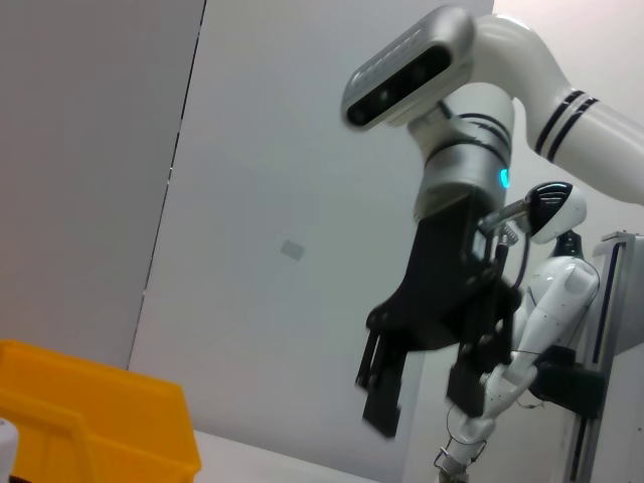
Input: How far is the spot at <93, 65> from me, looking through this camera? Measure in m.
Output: About 0.668 metres from the camera.
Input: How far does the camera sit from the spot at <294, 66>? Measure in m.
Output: It's about 0.858 metres away.
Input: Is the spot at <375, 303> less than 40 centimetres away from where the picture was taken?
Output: No
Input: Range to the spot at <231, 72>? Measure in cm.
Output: Roughly 87.0 centimetres.
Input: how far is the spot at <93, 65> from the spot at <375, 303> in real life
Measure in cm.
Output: Straight line: 45.0 centimetres.
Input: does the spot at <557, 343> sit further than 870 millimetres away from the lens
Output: Yes
